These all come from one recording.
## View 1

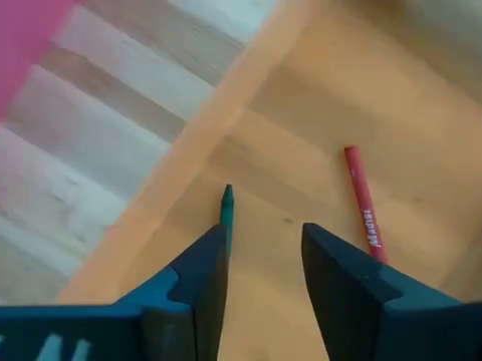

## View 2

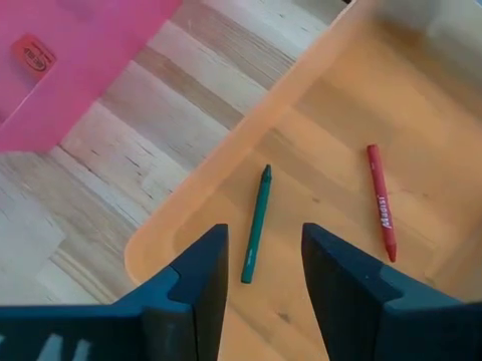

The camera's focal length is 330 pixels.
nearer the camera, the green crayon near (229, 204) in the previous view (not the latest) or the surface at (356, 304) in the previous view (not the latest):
the surface at (356, 304) in the previous view (not the latest)
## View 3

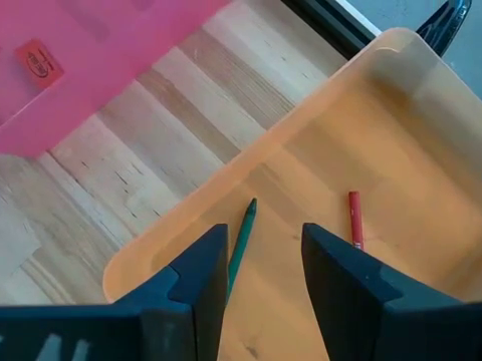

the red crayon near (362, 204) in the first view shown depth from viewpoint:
0.199 m
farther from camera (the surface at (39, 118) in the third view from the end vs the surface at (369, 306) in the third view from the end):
the surface at (39, 118) in the third view from the end
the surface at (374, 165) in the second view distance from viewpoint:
0.246 m
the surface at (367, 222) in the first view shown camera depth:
0.198 m
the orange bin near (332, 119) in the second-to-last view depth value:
0.254 m
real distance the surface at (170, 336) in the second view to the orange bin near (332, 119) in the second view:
0.237 m
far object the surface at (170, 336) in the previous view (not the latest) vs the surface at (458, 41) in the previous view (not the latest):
the surface at (458, 41) in the previous view (not the latest)
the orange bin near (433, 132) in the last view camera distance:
0.269 m
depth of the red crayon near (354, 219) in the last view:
0.258 m
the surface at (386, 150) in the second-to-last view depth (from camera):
0.251 m
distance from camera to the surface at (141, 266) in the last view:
0.242 m
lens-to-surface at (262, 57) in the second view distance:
0.260 m
